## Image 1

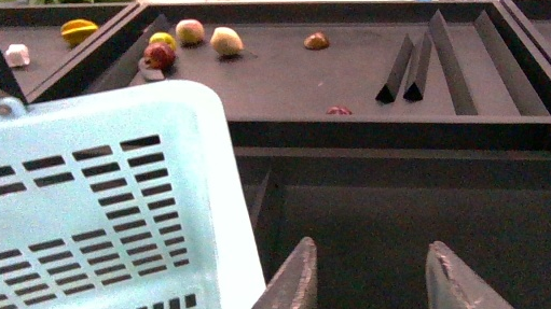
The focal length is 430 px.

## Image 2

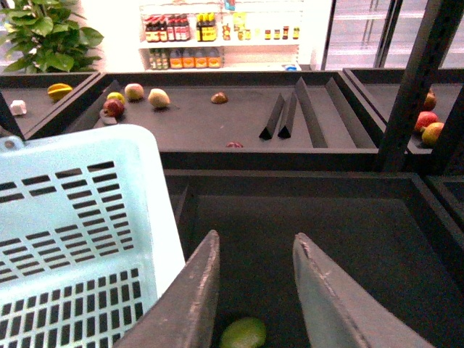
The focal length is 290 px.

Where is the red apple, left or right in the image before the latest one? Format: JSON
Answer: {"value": "left"}
